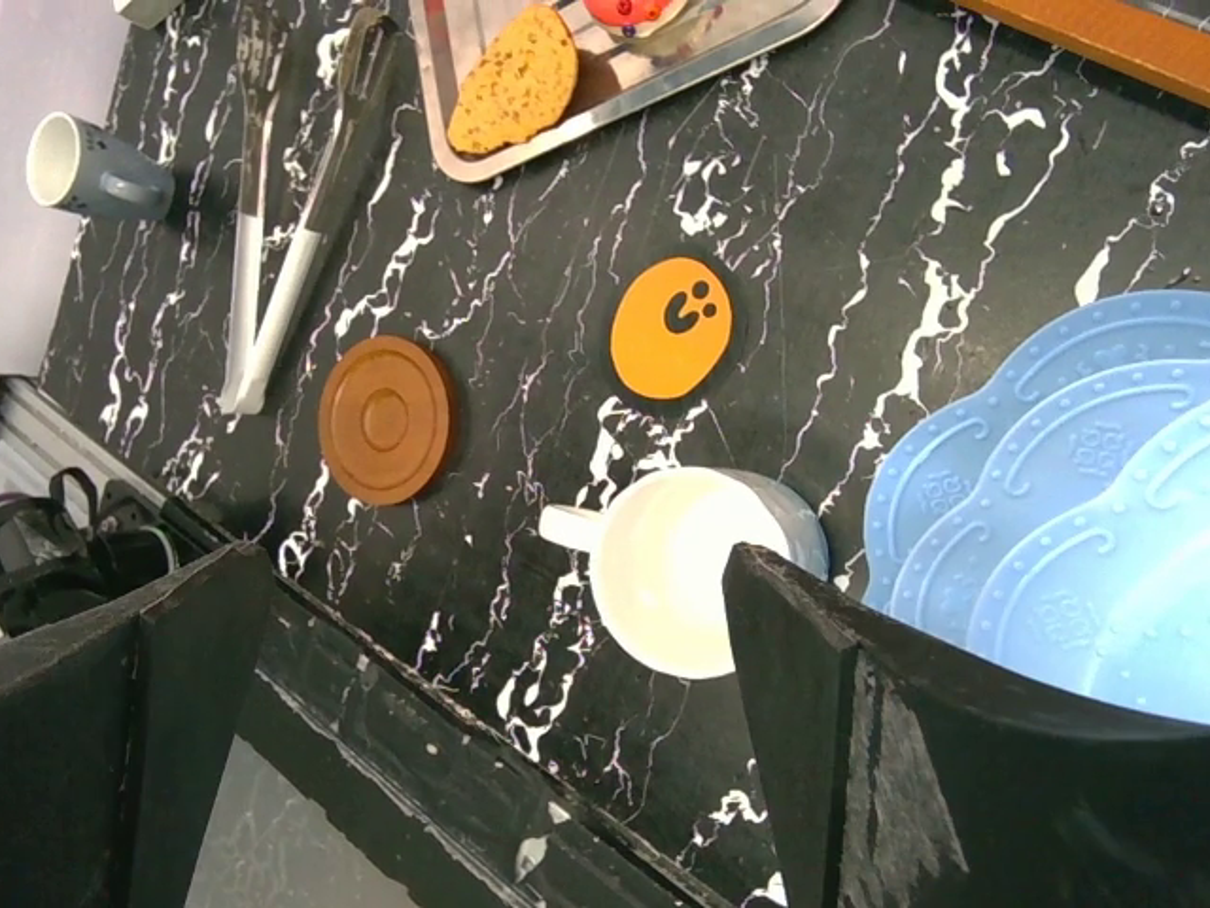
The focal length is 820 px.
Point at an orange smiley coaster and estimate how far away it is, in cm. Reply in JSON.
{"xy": [675, 311], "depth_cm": 43.5}
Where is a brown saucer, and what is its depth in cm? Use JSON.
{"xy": [384, 396], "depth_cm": 53.2}
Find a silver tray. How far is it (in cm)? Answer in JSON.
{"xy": [670, 67], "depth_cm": 43.6}
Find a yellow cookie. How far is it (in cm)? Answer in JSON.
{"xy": [518, 86], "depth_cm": 46.4}
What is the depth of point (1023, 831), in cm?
6.1
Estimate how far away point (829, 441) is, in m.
0.395
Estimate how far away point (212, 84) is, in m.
0.645
